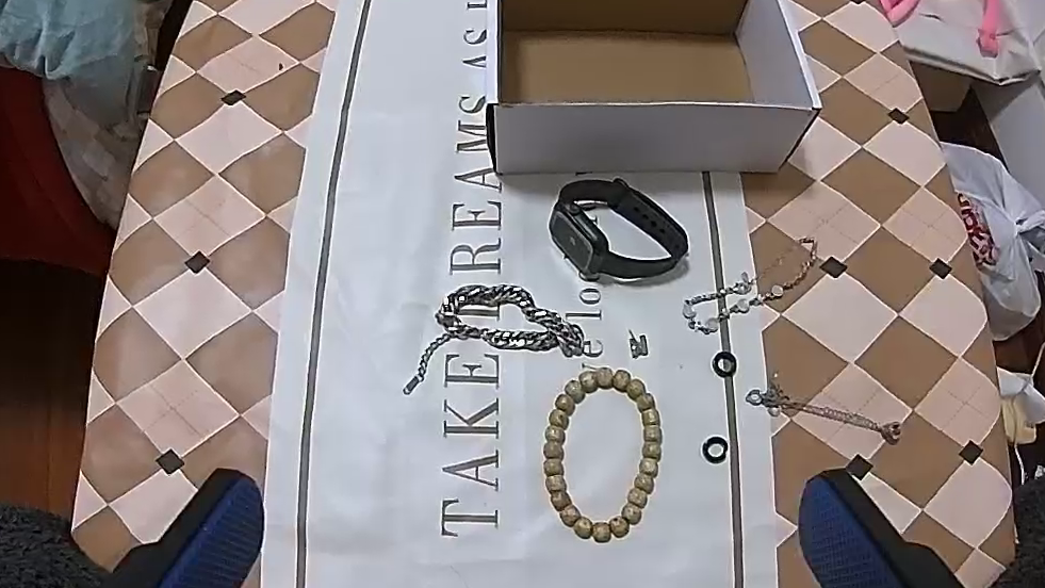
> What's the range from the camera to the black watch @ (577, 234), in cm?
It's 33.9 cm away.
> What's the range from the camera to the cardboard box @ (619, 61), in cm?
It's 41.7 cm away.
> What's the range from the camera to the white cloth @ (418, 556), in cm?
It's 30.6 cm away.
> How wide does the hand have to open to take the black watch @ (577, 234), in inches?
2.9 in or so.
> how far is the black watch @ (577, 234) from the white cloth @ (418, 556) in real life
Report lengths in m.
roughly 0.185 m
